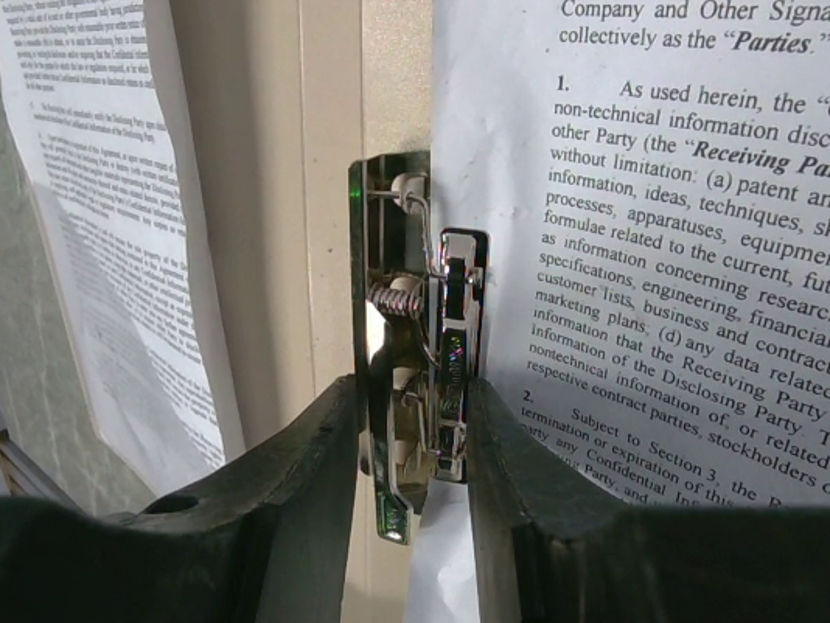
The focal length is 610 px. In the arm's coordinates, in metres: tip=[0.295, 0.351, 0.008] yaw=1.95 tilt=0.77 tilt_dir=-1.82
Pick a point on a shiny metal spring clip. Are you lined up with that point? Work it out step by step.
Shiny metal spring clip: pixel (417, 345)
Going straight down, the gripper lands at: (415, 394)
Offset right in the picture ≈ 0.008 m
Offset up in the picture ≈ 0.020 m
Picture right, in the arm's axes = (cos(yaw), sin(yaw)) = (cos(1.95), sin(1.95)) = (-0.370, 0.929)
Picture up, in the arm's axes = (-sin(yaw), cos(yaw)) = (-0.929, -0.370)
Move = offset right × picture right + offset up × picture up = 0.008 × (-0.370, 0.929) + 0.020 × (-0.929, -0.370) = (-0.022, 0.000) m
Target = tip + move = (0.295, 0.351) + (-0.022, 0.000) = (0.273, 0.351) m
Length of the move = √((-0.022)² + 0.000²) = 0.022 m
Lined up (within 0.02 m)? 0.022 ≥ 0.02, so no
